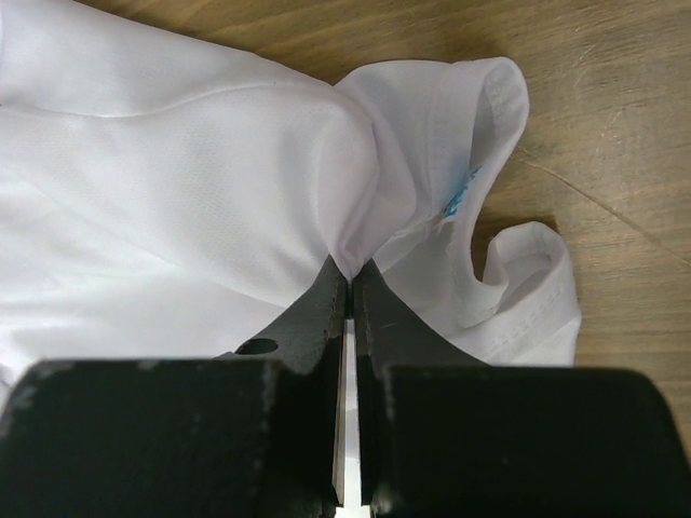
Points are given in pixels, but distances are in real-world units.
- d(the point at x=563, y=208, the point at x=465, y=158): 4.3 cm.
- the point at x=607, y=198 camera depth: 14.9 cm.
- the point at x=350, y=50 camera distance: 15.4 cm.
- distance from camera to the point at x=639, y=288: 15.9 cm.
- further back: the point at x=213, y=310 or the point at x=614, y=221: The point at x=213, y=310.
- direct distance the point at x=213, y=310–the point at x=639, y=288: 18.5 cm.
